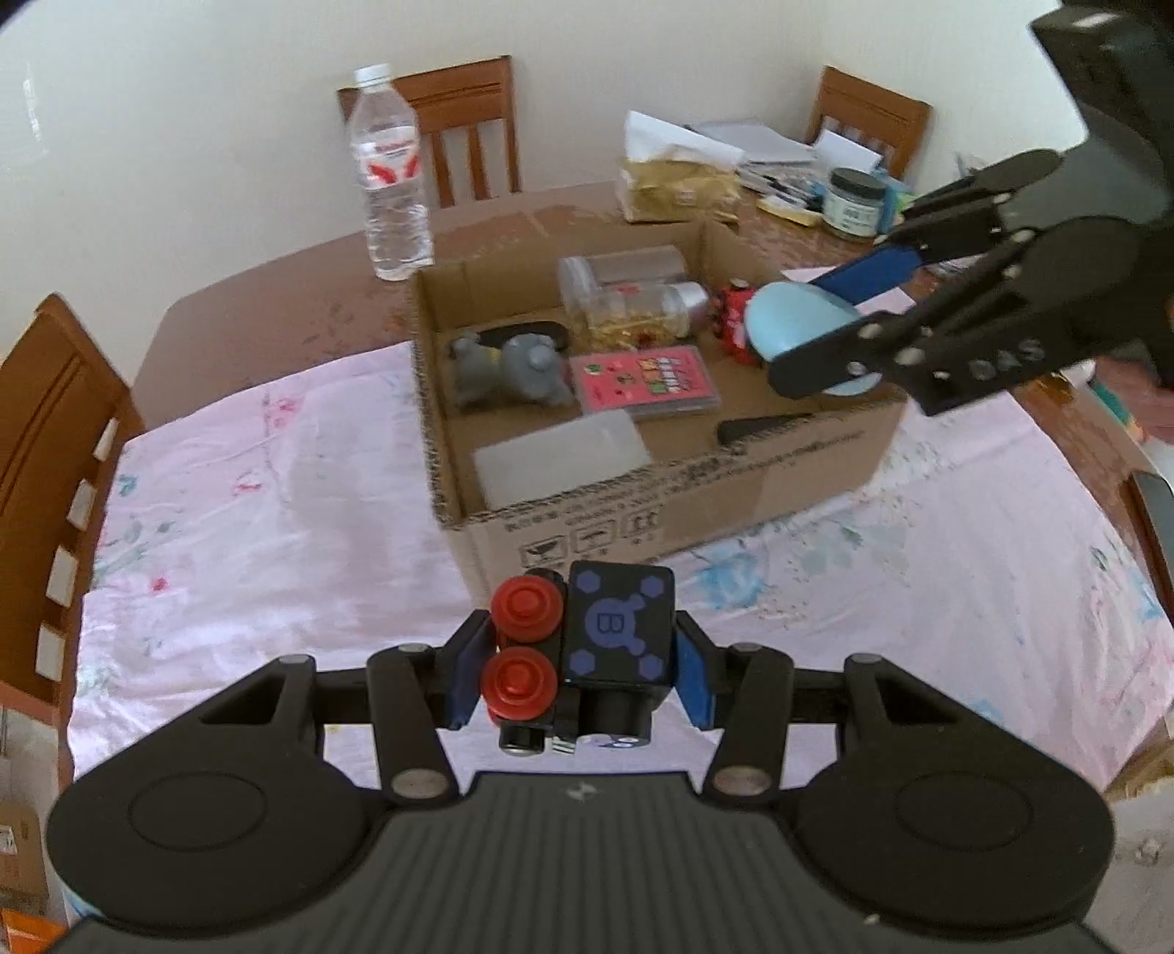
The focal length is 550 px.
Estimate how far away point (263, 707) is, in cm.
8.1
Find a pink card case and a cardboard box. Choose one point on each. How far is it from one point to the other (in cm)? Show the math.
Pink card case: pixel (642, 374), depth ≈ 33.7 cm
Cardboard box: pixel (660, 500), depth ≈ 24.1 cm
Difference across the image ≈ 7.8 cm
Depth difference = 33.7 - 24.1 = 9.6 cm
Total distance = √(difference across the image² + depth difference²) = √(7.8² + 9.6²) = 12.4 cm
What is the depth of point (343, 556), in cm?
28.8
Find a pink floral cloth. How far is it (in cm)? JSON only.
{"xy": [257, 478], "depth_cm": 32.8}
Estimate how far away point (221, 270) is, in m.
1.030
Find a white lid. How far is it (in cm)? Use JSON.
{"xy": [560, 461], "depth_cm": 26.2}
